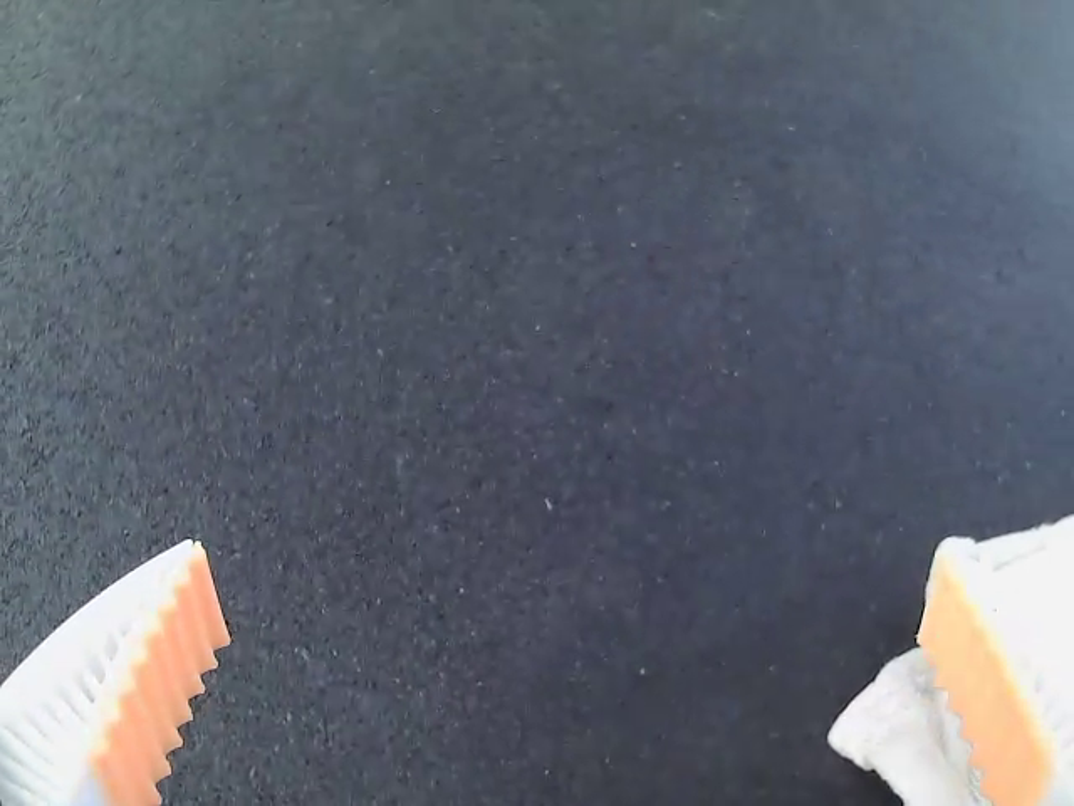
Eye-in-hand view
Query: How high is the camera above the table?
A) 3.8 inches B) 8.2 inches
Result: B
